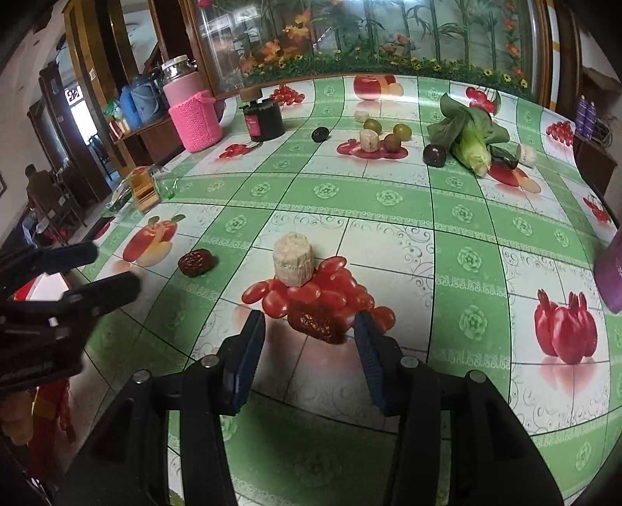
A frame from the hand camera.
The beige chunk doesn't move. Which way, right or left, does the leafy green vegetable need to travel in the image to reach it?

left

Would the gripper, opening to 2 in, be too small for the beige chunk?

No.

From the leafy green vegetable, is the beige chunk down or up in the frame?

down

